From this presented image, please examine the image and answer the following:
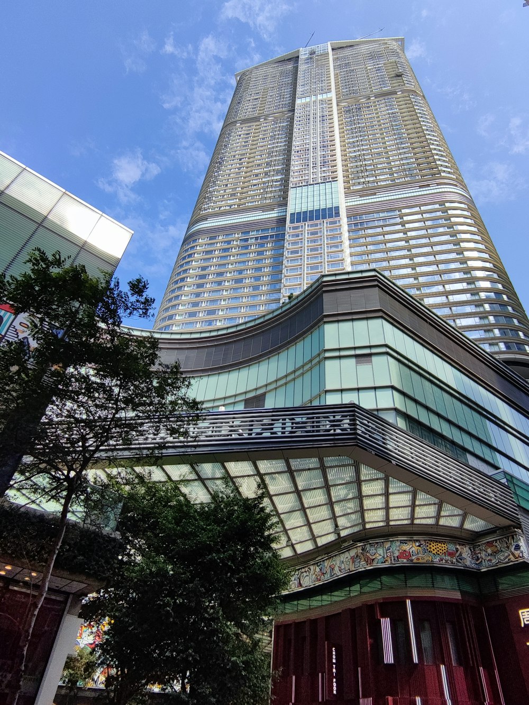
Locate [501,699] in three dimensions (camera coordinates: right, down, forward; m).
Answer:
(9.22, 13.51, 17.59)

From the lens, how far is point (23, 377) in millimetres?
13445

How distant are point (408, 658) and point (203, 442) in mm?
12051

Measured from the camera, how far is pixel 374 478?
18.8 m

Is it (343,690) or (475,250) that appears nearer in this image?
(343,690)

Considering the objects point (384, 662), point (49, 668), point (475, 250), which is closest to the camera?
point (49, 668)

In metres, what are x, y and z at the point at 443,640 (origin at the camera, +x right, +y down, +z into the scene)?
(7.32, 11.80, 18.56)

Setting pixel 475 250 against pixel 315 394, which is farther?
pixel 475 250

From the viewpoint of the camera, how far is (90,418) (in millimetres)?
13766

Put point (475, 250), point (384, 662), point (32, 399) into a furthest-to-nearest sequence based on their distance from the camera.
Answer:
point (475, 250), point (384, 662), point (32, 399)

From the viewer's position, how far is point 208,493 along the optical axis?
20.7 metres

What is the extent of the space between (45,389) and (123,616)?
6.85m

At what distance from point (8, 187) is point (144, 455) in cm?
2128

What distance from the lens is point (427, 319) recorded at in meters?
27.9

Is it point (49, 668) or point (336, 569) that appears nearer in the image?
point (49, 668)

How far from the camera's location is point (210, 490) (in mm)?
20375

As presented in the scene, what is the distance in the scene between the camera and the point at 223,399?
1102 inches

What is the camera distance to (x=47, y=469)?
13.1 meters

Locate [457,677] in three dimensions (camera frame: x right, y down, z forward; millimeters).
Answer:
(7636, 12848, 17875)

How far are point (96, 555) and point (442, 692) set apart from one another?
14.2 m

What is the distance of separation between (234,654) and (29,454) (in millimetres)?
8353

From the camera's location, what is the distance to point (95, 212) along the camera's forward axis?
107 feet

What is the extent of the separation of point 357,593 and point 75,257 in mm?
24574
